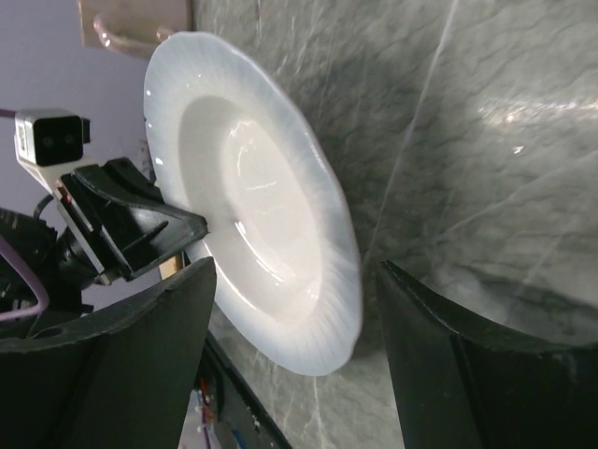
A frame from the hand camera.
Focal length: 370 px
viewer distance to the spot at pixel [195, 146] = 246 mm
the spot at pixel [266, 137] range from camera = 203 mm
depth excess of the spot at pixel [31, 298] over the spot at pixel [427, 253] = 177 mm
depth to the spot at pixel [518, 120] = 123 mm
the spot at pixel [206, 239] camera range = 284 mm
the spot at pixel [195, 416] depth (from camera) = 614 mm
